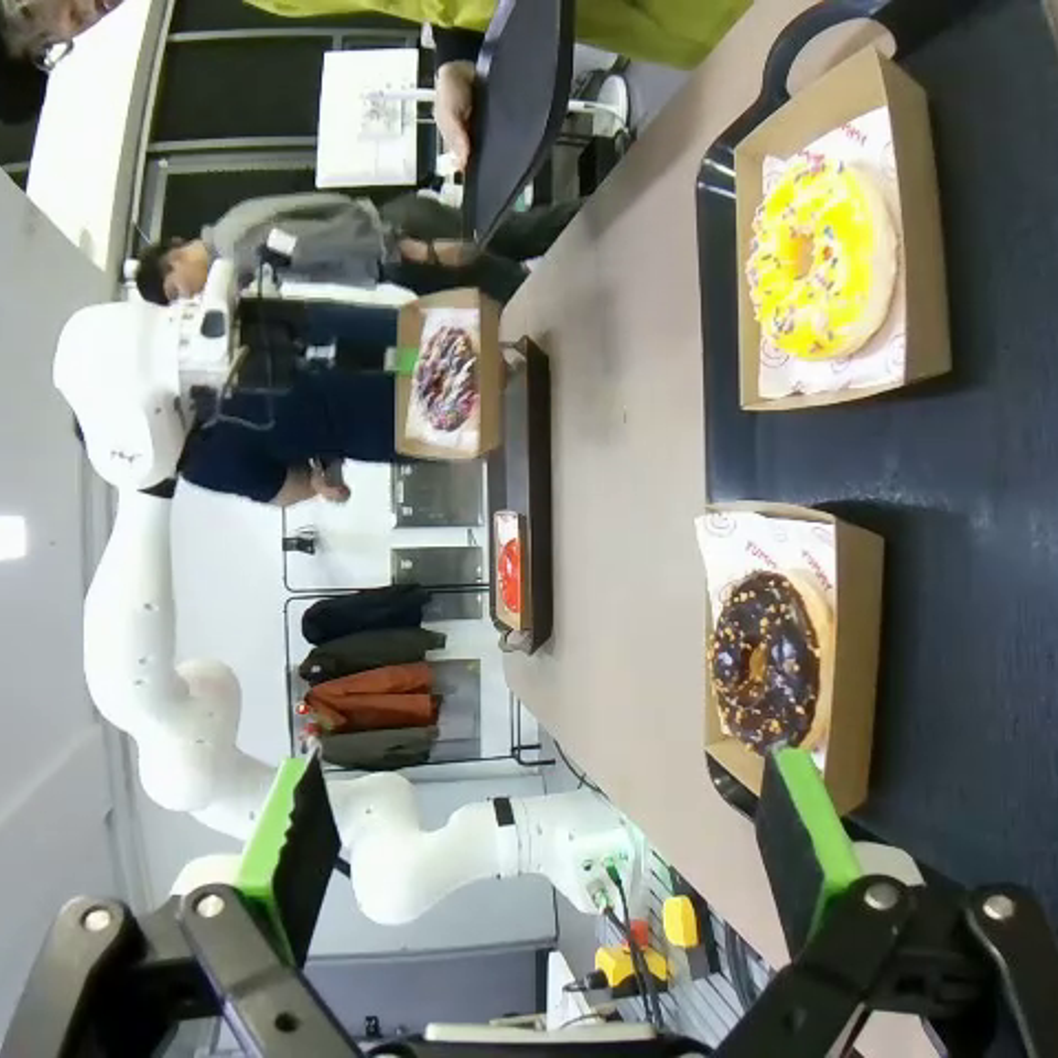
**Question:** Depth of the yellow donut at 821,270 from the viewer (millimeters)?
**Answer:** 314 millimeters

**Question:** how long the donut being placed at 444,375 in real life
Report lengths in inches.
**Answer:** 3.7 inches

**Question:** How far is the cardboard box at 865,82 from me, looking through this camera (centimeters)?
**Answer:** 28.1 centimeters

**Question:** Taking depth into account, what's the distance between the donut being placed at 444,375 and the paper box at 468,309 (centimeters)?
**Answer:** 6.5 centimeters

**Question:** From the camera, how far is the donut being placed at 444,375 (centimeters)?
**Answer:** 71.2 centimeters

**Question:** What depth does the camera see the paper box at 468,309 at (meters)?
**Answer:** 0.688 meters

